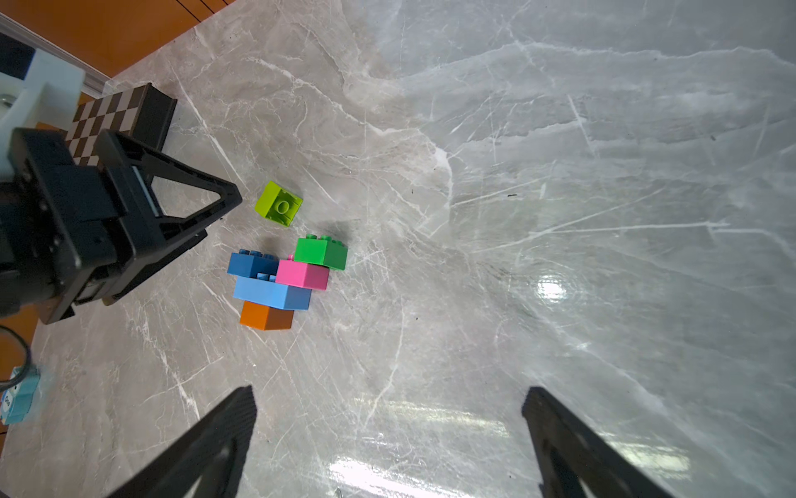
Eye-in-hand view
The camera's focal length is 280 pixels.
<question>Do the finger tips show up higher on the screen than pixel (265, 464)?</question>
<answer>Yes.</answer>
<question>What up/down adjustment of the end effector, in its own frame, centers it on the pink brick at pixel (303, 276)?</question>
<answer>The up/down offset of the pink brick at pixel (303, 276) from the tool axis, in the tool frame, is 1.5 in down.</answer>
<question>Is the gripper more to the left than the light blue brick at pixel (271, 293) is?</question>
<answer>No</answer>
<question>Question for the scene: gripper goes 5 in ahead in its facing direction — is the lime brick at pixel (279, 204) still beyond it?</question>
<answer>Yes</answer>
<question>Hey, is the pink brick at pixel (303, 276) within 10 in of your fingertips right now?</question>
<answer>Yes</answer>
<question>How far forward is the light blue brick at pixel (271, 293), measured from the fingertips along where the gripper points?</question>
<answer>5.3 in along the approach axis.</answer>
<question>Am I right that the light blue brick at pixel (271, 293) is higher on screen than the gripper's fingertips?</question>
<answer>Yes.</answer>
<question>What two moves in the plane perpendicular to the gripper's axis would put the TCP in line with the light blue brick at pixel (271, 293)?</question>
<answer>It's 4.1 in to the left and 2.2 in down in the gripper's frame.</answer>
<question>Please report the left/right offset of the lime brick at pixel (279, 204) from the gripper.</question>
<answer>About 4.3 in to the left, I think.</answer>
